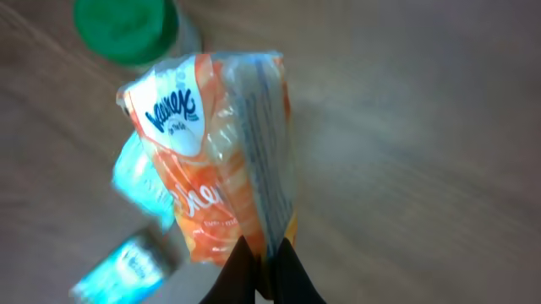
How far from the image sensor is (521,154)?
0.249 meters

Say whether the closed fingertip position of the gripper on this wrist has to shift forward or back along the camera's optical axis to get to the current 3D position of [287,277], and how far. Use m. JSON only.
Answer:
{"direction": "back", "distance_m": 0.030}

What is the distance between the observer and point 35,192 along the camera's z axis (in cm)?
28.2

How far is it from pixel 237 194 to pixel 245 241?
0.018 m

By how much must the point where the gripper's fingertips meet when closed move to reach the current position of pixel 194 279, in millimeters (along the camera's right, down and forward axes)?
(-72, 93, 174)

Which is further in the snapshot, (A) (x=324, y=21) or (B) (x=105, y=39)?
(A) (x=324, y=21)

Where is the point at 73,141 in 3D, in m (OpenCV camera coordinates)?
(-0.200, -0.010, 0.280)

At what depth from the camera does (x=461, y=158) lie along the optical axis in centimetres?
25.3

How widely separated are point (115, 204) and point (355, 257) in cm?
24.2

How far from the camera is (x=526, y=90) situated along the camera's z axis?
249 mm

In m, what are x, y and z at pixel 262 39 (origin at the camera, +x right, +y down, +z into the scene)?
(-0.005, -0.109, 0.267)

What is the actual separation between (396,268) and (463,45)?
218mm

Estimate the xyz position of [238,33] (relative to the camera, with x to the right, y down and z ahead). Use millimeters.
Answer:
(-29, -115, 268)

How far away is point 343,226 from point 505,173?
0.155 metres

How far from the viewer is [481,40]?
0.253 m

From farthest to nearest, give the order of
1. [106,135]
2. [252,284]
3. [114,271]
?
[106,135]
[114,271]
[252,284]

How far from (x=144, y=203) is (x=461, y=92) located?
12.34 inches

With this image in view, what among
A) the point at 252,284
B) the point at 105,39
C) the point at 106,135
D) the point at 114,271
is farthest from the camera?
the point at 106,135

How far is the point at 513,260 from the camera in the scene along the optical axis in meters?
0.248

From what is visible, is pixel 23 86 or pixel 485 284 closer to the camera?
pixel 485 284

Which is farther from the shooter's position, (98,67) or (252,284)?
(98,67)

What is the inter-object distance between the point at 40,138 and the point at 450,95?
0.411 meters

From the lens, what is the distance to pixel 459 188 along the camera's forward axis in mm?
252

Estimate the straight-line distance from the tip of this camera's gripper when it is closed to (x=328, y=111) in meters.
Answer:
0.190

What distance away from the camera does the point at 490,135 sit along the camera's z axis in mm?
251

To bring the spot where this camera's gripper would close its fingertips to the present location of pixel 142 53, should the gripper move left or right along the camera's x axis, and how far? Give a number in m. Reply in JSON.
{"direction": "left", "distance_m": 0.086}

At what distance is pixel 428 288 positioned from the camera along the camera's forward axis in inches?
9.97
